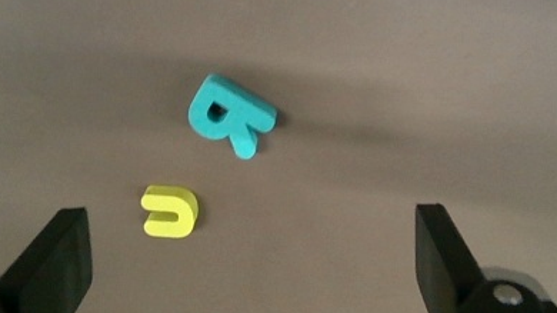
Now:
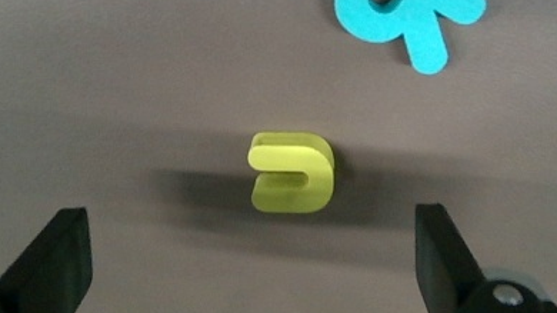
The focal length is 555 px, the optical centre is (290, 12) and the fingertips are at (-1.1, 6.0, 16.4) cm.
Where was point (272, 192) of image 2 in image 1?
[156, 223]
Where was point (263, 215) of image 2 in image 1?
[151, 236]
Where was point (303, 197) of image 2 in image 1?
[176, 228]
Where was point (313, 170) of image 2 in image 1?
[182, 212]
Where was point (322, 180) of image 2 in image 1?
[187, 218]
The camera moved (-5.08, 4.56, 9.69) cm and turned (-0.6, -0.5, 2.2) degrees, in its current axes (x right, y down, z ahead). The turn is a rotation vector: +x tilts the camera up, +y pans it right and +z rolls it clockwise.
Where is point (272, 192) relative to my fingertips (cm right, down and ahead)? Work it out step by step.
Match in image 1: (156, 223)
Lens distortion: small
Without the rotation = (156, 223) rotated by (0.6, 0.5, -2.2) degrees = (170, 221)
Disparity in x = 170 - 272 = -102 px
Pixels from centre = 170 - 290 = -120 px
Depth = (focal length * move right - pixels from centre * move ahead) / disparity = (555 * (-5.08) - (-120) * 9.69) / (-102) = (-2819.4 - (-1162.8)) / (-102) = -1656.6 / (-102) = 16.2 cm
Right of the camera = (x - centre x) * depth / focal length = (272 - 290) * 16.2 / 555 = -0.5 cm
Down from the camera = (y - centre y) * depth / focal length = (192 - 12) * 16.2 / 555 = 5.3 cm
Offset = (right, down, depth) - fingertips = (-0.5, 5.3, 16.2) - (-1.1, 6.0, 16.4) = (0.6, -0.7, -0.2) cm
Would the fingertips close on that exact spot? yes
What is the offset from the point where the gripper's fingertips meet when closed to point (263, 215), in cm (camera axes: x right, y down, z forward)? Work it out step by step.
Match in image 1: (151, 236)
Lens distortion: small
Without the rotation = (151, 236) rotated by (0.6, 0.5, -2.2) degrees = (165, 234)
Disparity in x = 165 - 263 = -98 px
Pixels from centre = 165 - 290 = -125 px
Depth = (focal length * move right - pixels from centre * move ahead) / disparity = (555 * (-5.08) - (-125) * 9.69) / (-98) = (-2819.4 - (-1211.25)) / (-98) = -1608.15 / (-98) = 16.4 cm
Right of the camera = (x - centre x) * depth / focal length = (263 - 290) * 16.4 / 555 = -0.8 cm
Down from the camera = (y - centre y) * depth / focal length = (215 - 12) * 16.4 / 555 = 6.0 cm
Offset = (right, down, depth) - fingertips = (-0.8, 6.0, 16.4) - (-1.1, 6.0, 16.4) = (0.3, 0.0, 0.0) cm
Would the fingertips close on that exact spot? yes
